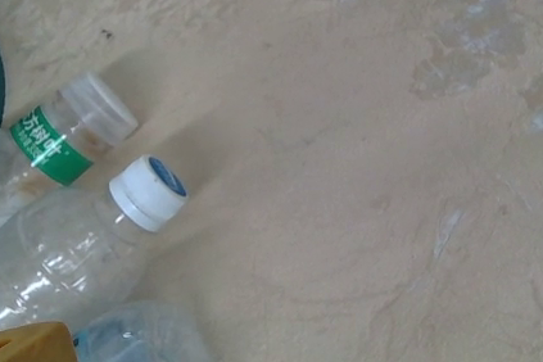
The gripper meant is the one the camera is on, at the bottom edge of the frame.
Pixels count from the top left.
| the white cap at (x=146, y=191) side-to-side offset relative to the gripper (centimeters) | left: 7.9 |
| approach-axis distance from the jaw tips to the green label (centimeters) | 15.5 |
| the green label left-right offset relative to the gripper (centimeters) | left: 13.8 |
| estimated depth of the white cap at (x=146, y=191) (centimeters) | 22.0 |
